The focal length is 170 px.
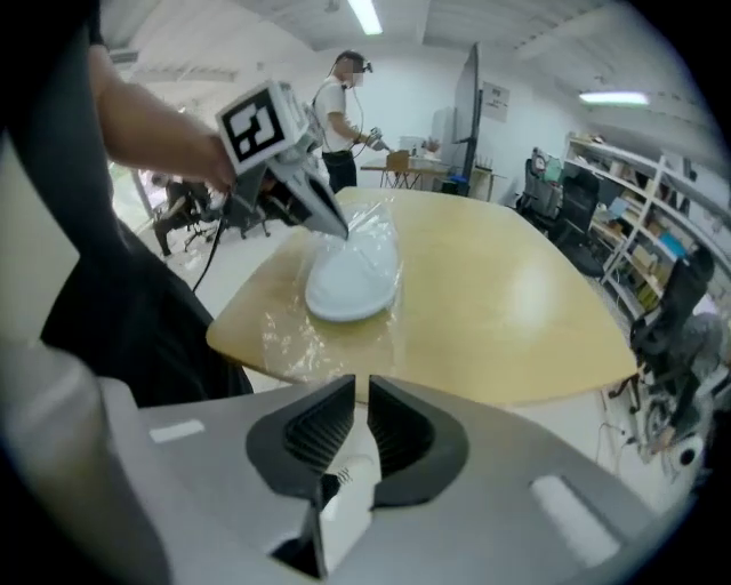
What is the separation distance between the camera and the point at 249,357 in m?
0.135

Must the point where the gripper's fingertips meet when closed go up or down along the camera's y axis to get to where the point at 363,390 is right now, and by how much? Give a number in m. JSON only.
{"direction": "down", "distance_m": 0.024}

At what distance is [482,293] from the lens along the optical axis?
0.613 ft

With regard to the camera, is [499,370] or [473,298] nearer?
[499,370]

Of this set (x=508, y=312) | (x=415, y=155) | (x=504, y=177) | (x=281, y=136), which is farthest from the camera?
(x=504, y=177)

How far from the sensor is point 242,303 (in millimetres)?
181

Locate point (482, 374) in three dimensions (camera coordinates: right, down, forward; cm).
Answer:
(10.0, 7.1, 12.0)

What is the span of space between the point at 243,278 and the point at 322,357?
169.2 centimetres

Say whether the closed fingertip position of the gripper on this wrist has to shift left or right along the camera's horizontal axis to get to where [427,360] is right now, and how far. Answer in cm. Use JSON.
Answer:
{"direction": "right", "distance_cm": 6.0}

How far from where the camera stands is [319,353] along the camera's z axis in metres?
0.140

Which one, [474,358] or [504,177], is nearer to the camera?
[474,358]

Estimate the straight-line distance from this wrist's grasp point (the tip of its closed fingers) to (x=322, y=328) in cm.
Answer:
6.3

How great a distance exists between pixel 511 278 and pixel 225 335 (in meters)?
0.371

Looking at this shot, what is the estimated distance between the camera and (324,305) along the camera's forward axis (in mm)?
165

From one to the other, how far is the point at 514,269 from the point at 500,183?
11.352 feet

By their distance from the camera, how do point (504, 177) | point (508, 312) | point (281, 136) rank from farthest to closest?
point (504, 177), point (508, 312), point (281, 136)

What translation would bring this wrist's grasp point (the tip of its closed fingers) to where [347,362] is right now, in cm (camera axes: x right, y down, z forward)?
(-0.6, 0.7, 2.8)

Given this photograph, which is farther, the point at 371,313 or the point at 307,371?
the point at 371,313

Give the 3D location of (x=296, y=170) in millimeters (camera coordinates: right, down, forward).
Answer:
(-71, -126, 154)

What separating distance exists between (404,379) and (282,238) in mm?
2148

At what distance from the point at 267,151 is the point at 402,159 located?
1.278 metres

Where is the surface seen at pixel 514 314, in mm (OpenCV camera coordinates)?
(174, 29, 161)

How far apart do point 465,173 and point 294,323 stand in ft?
6.676

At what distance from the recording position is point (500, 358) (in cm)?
12.8

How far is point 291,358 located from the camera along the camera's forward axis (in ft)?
0.447

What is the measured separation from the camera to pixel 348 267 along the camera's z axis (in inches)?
7.55

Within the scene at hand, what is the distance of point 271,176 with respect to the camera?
5.39 inches
